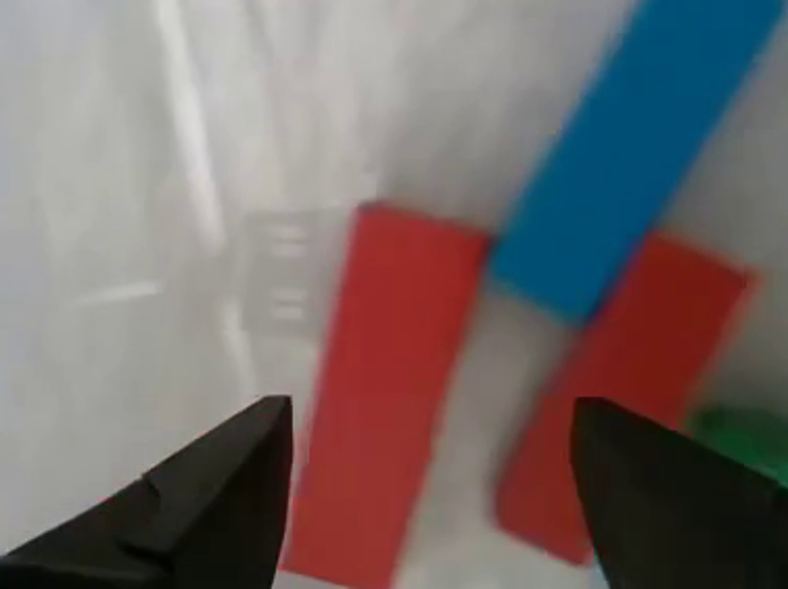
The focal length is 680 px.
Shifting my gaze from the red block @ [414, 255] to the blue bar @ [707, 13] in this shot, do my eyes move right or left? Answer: Right.
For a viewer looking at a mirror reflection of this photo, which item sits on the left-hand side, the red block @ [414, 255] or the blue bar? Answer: The blue bar.
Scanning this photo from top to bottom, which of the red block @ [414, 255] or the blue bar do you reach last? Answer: The red block.
